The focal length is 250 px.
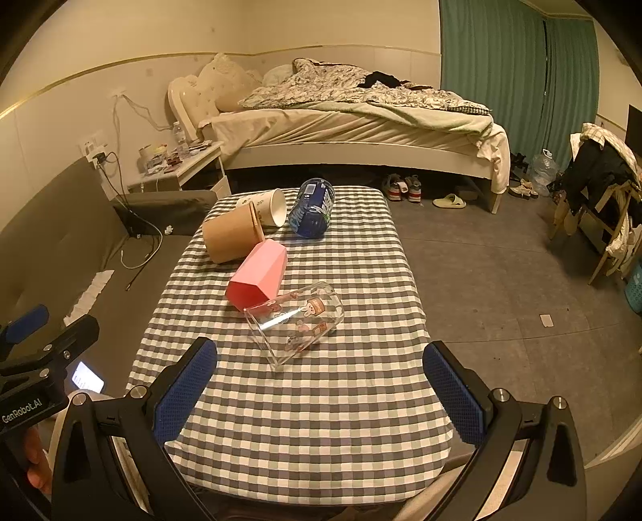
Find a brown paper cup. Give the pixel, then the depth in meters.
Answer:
[230, 237], 0.344 meters

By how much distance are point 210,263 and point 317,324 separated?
0.24 metres

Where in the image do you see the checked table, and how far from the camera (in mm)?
[321, 400], 230 mm

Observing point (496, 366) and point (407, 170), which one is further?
point (407, 170)

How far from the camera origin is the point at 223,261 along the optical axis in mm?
374

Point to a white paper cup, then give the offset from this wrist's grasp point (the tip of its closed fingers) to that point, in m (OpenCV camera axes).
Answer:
[269,206], offset (-0.089, -0.143, 0.278)

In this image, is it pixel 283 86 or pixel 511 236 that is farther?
pixel 283 86

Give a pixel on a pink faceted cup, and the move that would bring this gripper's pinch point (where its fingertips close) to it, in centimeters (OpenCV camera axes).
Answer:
(259, 276), offset (-7.4, -2.8, 15.7)

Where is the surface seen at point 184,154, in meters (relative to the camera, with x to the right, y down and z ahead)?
(-0.690, -0.582, 1.019)

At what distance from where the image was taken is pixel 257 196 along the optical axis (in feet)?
1.39

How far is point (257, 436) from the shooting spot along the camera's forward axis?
0.20 metres

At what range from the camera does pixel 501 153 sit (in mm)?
1063

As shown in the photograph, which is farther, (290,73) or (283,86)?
(290,73)

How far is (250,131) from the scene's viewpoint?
4.144ft

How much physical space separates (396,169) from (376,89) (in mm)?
570

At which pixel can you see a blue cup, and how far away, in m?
[313, 209], 0.388 m

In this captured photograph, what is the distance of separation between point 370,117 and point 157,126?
125.1 centimetres

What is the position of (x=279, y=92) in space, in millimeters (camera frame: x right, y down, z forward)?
(-264, -1128, 1272)

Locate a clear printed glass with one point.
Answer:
(295, 322)

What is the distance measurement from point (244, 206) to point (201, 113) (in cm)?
146.3

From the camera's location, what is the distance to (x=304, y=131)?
1.24 m

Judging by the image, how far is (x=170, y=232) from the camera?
2.722 ft

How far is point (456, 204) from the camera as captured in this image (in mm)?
1390
